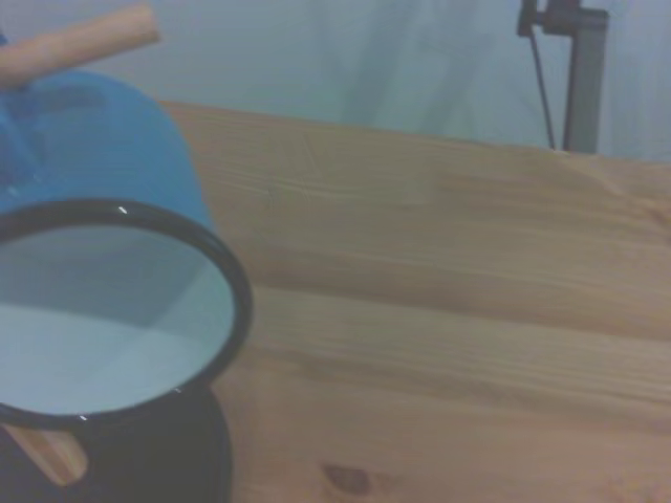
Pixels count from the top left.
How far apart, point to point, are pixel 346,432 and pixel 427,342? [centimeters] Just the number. 7.5
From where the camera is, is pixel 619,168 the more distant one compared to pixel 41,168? yes
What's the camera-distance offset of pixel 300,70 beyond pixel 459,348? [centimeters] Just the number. 40.6
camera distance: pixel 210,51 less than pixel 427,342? no
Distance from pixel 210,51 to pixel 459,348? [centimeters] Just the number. 55.5
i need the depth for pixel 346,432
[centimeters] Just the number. 34.4
